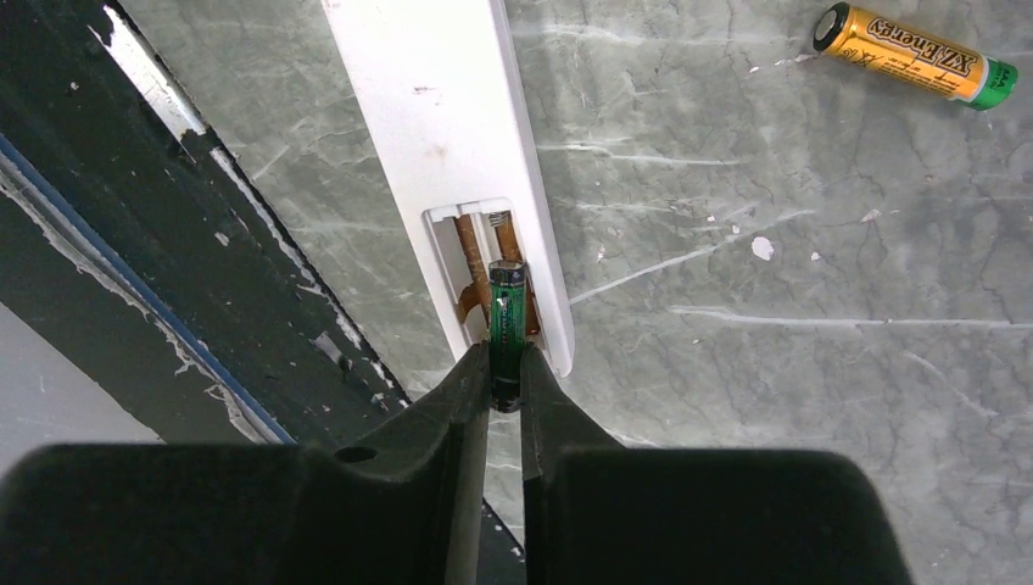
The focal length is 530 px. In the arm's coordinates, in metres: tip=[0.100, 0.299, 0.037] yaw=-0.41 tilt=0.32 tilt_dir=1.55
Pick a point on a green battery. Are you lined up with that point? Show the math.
Green battery: at (507, 273)
Spot straight below the gripper: (519, 301)
Error right in the picture ≈ 0.001 m
Error up in the picture ≈ 0.027 m
Picture right, in the arm's axes = (cos(yaw), sin(yaw)) = (cos(-0.41), sin(-0.41)) = (0.917, -0.399)
Picture up, in the arm's axes = (-sin(yaw), cos(yaw)) = (0.399, 0.917)
Move = error right · picture right + error up · picture up = 0.001 · (0.917, -0.399) + 0.027 · (0.399, 0.917) = (0.012, 0.024) m
Goal = tip + move = (0.100, 0.299) + (0.012, 0.024) = (0.112, 0.323) m
Distance to move = √(0.012² + 0.024²) = 0.027 m
Lined up (within 0.02 m)? 0.027 ≥ 0.02, so no
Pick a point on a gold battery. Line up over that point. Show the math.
Gold battery: at (883, 45)
Spot straight below the gripper: (519, 301)
Error right in the picture ≈ 0.082 m
Error up in the picture ≈ 0.079 m
Picture right, in the arm's axes = (cos(yaw), sin(yaw)) = (cos(-0.41), sin(-0.41)) = (0.917, -0.399)
Picture up, in the arm's axes = (-sin(yaw), cos(yaw)) = (0.399, 0.917)
Move = error right · picture right + error up · picture up = 0.082 · (0.917, -0.399) + 0.079 · (0.399, 0.917) = (0.107, 0.040) m
Goal = tip + move = (0.100, 0.299) + (0.107, 0.040) = (0.207, 0.339) m
Distance to move = √(0.107² + 0.040²) = 0.114 m
Lined up already (within 0.02 m)? 0.114 ≥ 0.02, so no
